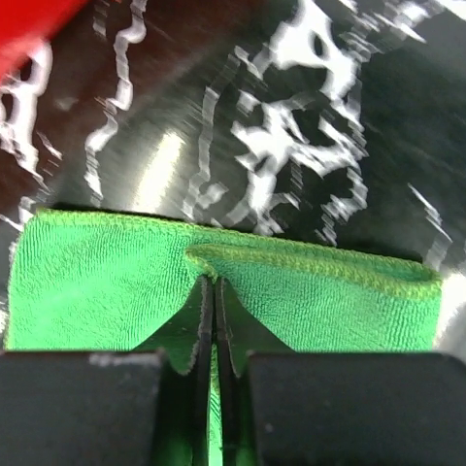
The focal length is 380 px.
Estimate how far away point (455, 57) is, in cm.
11.9
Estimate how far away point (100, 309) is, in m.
0.165
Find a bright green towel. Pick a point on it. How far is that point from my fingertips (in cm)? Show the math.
Where the fingertips would meet: at (213, 286), depth ≈ 14.9 cm
Bright green towel: at (99, 279), depth ≈ 16.1 cm
Forward = object depth - fingertip depth = 16.1 - 14.9 = 1.2 cm
Right of the fingertips ≈ -4.9 cm
Down from the fingertips ≈ -0.2 cm
Total distance = √(forward² + right² + down²) = √(1.2² + (-4.9)² + (-0.2)²) = 5.0 cm
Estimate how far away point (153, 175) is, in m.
0.149
